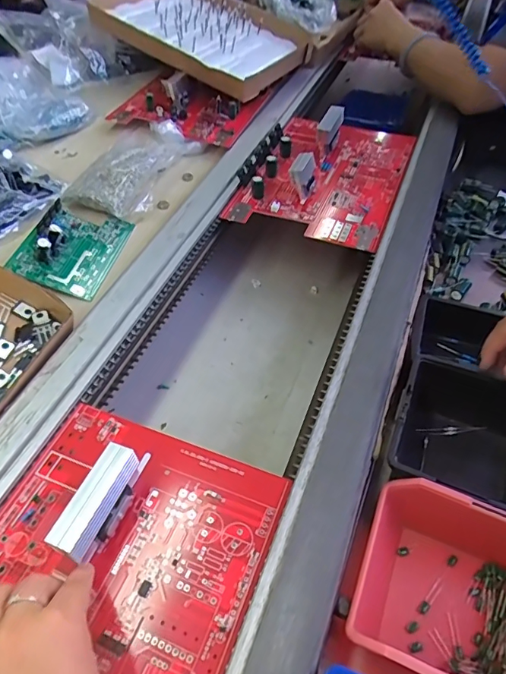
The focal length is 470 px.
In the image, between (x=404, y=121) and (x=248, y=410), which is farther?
(x=404, y=121)

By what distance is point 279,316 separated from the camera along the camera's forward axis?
63.8 centimetres

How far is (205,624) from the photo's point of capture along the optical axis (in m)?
0.305

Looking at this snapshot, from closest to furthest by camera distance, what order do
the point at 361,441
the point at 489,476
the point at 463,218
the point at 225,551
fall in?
1. the point at 225,551
2. the point at 361,441
3. the point at 489,476
4. the point at 463,218

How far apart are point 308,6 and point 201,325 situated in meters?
0.802

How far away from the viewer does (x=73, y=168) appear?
0.653m

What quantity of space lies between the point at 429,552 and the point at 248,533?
0.490ft

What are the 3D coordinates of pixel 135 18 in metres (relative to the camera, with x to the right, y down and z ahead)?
(-0.193, -0.525, 0.776)

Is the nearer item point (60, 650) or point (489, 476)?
point (60, 650)

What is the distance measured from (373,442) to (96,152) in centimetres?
55.6

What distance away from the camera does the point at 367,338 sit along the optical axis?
1.469 ft

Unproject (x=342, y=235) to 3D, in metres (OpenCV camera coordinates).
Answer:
(0.108, -0.123, 0.571)

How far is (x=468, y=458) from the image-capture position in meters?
0.433

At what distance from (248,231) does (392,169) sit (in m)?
0.223

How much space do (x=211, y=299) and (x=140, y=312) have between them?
0.178 metres

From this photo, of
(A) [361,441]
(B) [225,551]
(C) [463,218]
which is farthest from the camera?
(C) [463,218]

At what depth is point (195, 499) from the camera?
360 mm

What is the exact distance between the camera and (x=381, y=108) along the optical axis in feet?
2.692

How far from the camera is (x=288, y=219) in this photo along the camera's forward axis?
1.962 feet

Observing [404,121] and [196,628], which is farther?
[404,121]

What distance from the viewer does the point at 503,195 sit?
661 millimetres

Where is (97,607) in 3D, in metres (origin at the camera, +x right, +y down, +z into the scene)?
(-0.104, 0.181, 0.315)

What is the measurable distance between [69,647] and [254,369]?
36.8cm
